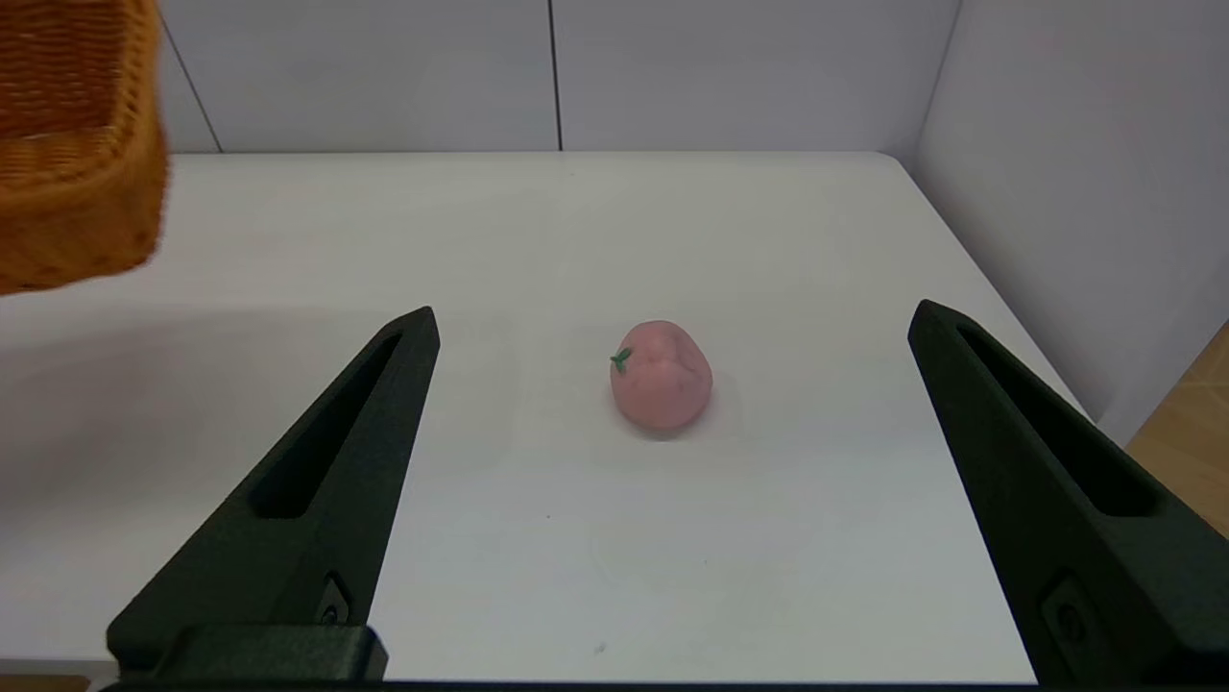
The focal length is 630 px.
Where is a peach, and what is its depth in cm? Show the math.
Position in the image: (659, 366)
Endpoints: (622, 341), (697, 417)
Size in the image = sqrt((697 - 622)**2 + (417 - 341)**2) = 107 px
True size ~ 7.8 cm
Distance = focal length * true size / size in the image = 630 * 7.8 / 107 = 45.9 cm
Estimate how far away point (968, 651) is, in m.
0.340
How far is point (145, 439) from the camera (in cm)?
46.6
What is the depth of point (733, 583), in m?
0.376
